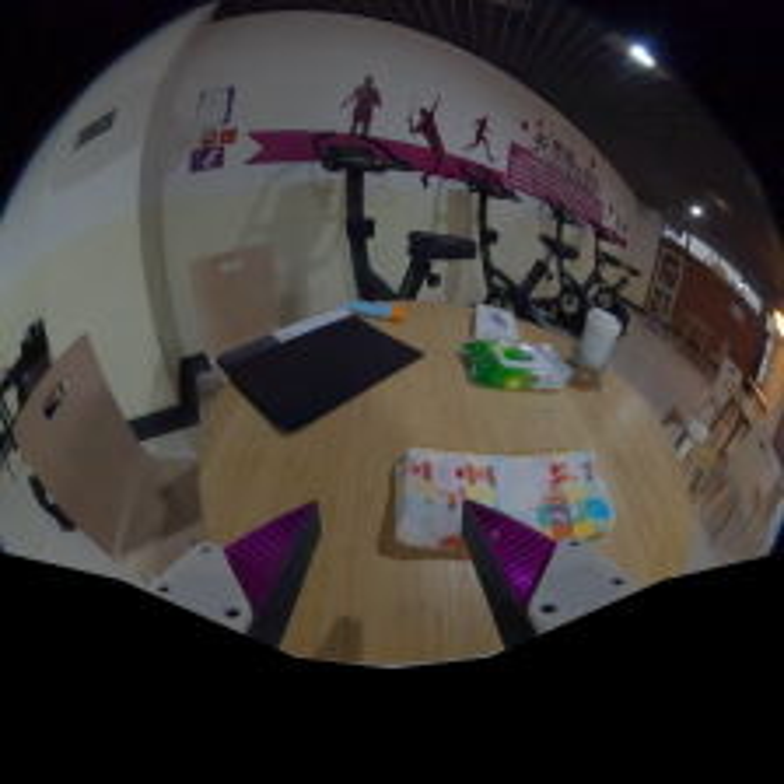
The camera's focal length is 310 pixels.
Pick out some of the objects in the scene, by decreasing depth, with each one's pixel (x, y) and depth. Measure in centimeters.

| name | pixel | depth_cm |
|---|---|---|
| black exercise bike | [603, 295] | 347.2 |
| black exercise bike | [572, 302] | 281.7 |
| black exercise bike | [502, 288] | 204.9 |
| black exercise bike | [362, 159] | 120.1 |
| wooden chair | [232, 292] | 110.1 |
| green wet wipes pack | [495, 362] | 54.4 |
| white cup | [600, 330] | 53.8 |
| black folder | [302, 379] | 48.4 |
| colorful folded cloth | [561, 495] | 33.0 |

